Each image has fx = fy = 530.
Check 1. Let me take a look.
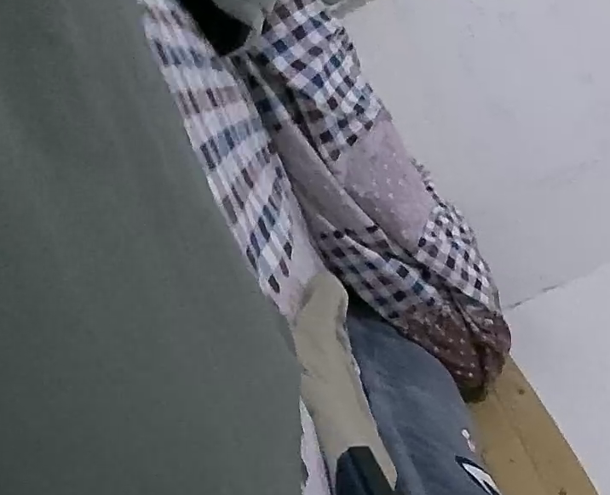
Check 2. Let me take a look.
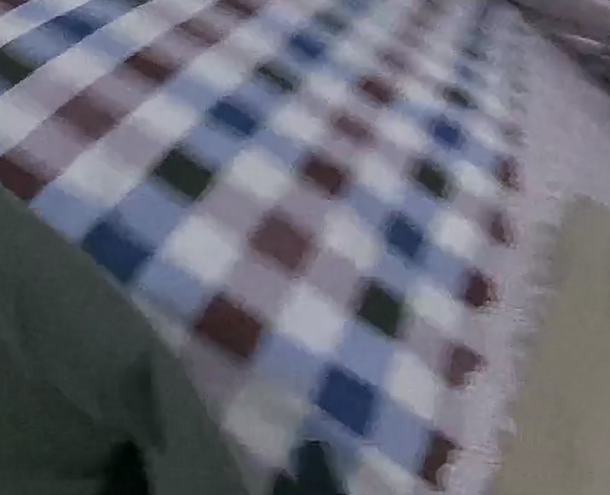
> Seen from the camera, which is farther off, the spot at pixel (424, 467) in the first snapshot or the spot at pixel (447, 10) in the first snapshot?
the spot at pixel (447, 10) in the first snapshot
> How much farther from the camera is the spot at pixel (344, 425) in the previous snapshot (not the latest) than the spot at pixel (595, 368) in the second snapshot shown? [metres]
0.19 m
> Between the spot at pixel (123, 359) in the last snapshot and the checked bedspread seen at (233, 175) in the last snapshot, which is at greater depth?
the checked bedspread seen at (233, 175) in the last snapshot
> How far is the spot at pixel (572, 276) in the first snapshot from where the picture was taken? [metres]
roughly 1.64 m
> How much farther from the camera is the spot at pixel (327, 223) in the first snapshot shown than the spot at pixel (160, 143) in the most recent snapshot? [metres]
0.82 m
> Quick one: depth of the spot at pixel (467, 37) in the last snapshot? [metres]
roughly 0.43 m
